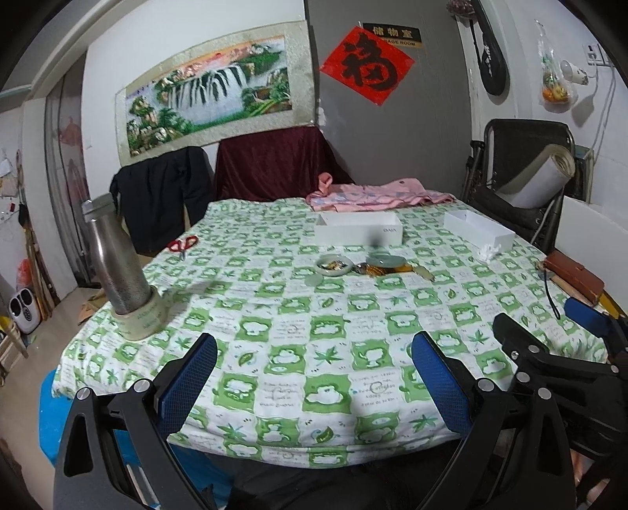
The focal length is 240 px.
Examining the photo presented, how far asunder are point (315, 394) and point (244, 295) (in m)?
0.208

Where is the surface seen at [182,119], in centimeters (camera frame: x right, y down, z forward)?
(-68.1, -75.6, 92.6)

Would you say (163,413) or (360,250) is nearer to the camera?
(163,413)

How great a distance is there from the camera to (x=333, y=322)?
29.8cm

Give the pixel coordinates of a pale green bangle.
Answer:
(319, 269)

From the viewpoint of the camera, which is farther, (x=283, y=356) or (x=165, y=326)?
(x=165, y=326)

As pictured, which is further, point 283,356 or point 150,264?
point 150,264

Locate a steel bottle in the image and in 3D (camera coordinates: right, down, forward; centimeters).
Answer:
[116,259], at (-26.8, -1.0, 24.4)

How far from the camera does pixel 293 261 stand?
460mm

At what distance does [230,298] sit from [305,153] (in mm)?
680

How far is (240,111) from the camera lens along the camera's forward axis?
0.913 meters

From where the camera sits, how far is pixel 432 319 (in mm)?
282

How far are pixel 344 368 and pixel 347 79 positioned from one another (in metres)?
1.145

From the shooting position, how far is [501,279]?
1.100ft

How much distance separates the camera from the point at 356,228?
48.5cm

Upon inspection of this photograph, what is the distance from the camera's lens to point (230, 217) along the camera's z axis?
2.500 feet

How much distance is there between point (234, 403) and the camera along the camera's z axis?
0.201 metres

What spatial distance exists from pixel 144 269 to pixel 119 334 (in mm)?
252

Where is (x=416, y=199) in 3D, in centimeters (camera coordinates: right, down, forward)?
(34.1, -22.8, 74.2)
